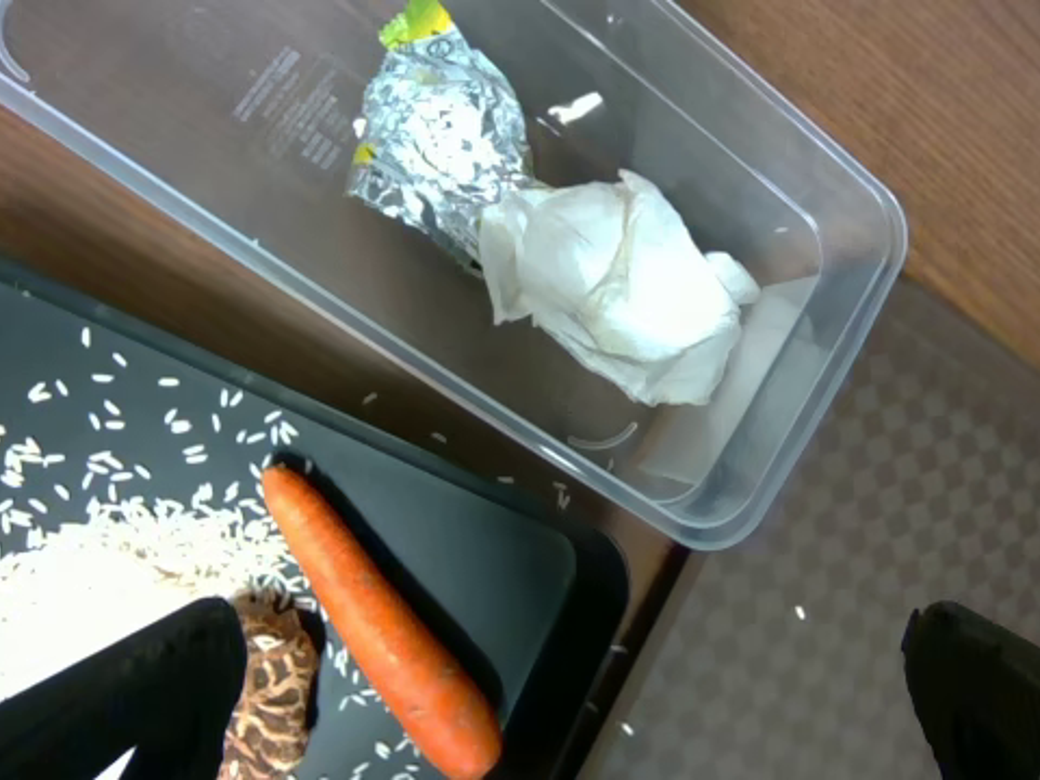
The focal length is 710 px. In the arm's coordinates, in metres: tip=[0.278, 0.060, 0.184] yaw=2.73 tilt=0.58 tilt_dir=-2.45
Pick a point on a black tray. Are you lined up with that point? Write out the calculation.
Black tray: at (512, 575)
Going straight down, the gripper lands at: (441, 498)
Offset right in the image ≈ 0.029 m
Offset up in the image ≈ -0.032 m
Image right, in the arm's axes = (cos(yaw), sin(yaw)) = (cos(2.73), sin(2.73)) = (-0.916, 0.400)
Image up, in the arm's axes = (-sin(yaw), cos(yaw)) = (-0.400, -0.916)
Move = offset right × image right + offset up × image up = 0.029 × (-0.916, 0.400) + (-0.032) × (-0.400, -0.916) = (-0.014, 0.041) m
New position = tip + move = (0.278, 0.060) + (-0.014, 0.041) = (0.264, 0.101) m
Distance to move = √((-0.014)² + 0.041²) = 0.043 m
Lined up (within 0.02 m)? 0.043 ≥ 0.02, so no
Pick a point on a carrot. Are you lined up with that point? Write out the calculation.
Carrot: at (438, 705)
Going straight down, the gripper lands at: (441, 498)
Offset right in the image ≈ -0.001 m
Offset up in the image ≈ -0.072 m
Image right, in the arm's axes = (cos(yaw), sin(yaw)) = (cos(2.73), sin(2.73)) = (-0.916, 0.400)
Image up, in the arm's axes = (-sin(yaw), cos(yaw)) = (-0.400, -0.916)
Move = offset right × image right + offset up × image up = -0.001 × (-0.916, 0.400) + (-0.072) × (-0.400, -0.916) = (0.030, 0.066) m
New position = tip + move = (0.278, 0.060) + (0.030, 0.066) = (0.308, 0.126) m
Distance to move = √(0.030² + 0.066²) = 0.072 m
Lined up (within 0.02 m)? 0.072 ≥ 0.02, so no
